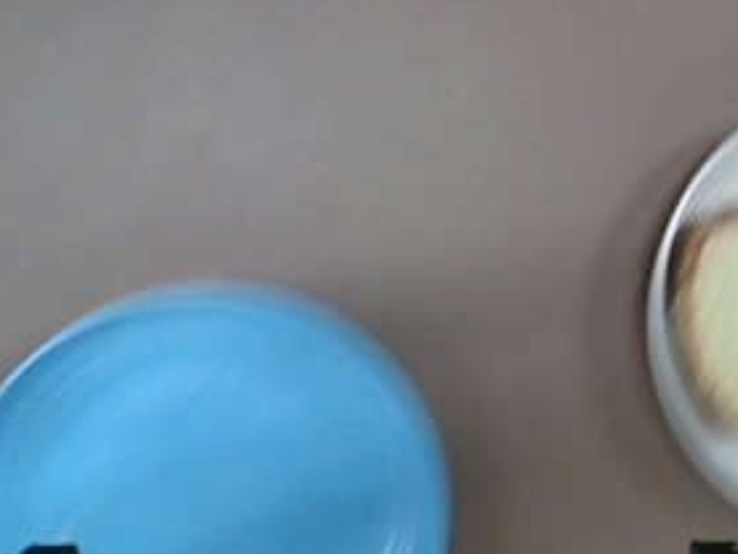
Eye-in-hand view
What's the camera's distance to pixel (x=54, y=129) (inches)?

17.2in

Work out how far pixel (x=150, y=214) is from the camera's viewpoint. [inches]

17.5in

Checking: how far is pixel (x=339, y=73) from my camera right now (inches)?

17.7in

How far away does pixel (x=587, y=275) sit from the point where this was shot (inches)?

18.5in

